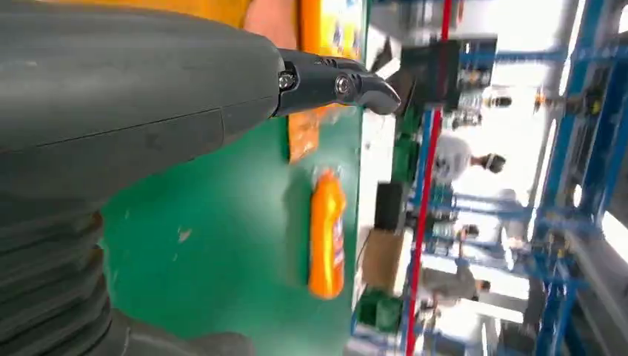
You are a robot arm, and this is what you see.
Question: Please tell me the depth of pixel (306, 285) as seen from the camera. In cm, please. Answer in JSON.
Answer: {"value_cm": 73.4}

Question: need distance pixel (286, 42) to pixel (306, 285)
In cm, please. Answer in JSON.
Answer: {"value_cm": 51.6}

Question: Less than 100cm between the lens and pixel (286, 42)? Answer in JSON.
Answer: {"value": true}

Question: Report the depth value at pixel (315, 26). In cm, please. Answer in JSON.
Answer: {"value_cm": 53.7}

